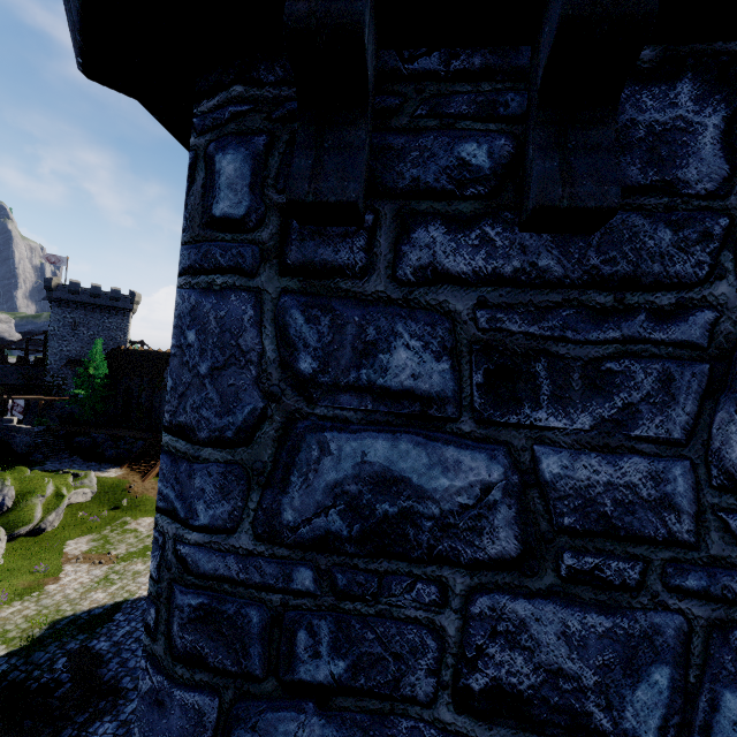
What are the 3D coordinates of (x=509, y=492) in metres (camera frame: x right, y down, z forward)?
(0.60, 0.53, 1.58)

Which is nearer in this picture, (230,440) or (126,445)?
(230,440)

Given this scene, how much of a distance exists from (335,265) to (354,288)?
0.14m

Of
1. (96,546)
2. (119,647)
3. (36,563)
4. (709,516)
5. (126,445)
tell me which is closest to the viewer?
(709,516)

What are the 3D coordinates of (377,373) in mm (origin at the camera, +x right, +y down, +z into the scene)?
(39, 23, 1665)

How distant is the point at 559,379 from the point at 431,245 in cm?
80

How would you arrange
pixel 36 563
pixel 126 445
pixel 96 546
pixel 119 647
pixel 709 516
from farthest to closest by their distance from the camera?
pixel 126 445, pixel 96 546, pixel 36 563, pixel 119 647, pixel 709 516

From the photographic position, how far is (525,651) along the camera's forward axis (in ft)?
5.08

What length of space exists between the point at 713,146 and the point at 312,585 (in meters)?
2.55

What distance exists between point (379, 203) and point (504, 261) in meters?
0.63

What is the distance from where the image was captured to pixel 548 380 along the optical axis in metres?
1.58

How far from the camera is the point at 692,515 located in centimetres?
149

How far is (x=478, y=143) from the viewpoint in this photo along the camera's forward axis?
1646mm

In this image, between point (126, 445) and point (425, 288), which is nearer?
point (425, 288)

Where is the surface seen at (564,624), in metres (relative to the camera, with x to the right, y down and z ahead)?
(0.82, 1.07, 1.54)

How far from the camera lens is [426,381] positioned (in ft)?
5.37

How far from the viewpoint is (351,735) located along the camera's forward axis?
5.32ft

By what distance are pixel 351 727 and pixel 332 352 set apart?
1656mm

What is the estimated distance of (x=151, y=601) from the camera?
1865 millimetres

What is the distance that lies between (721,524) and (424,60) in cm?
235

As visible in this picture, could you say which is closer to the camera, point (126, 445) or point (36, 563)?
point (36, 563)

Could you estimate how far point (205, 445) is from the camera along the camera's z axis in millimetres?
1752

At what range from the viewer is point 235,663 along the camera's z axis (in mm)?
1697
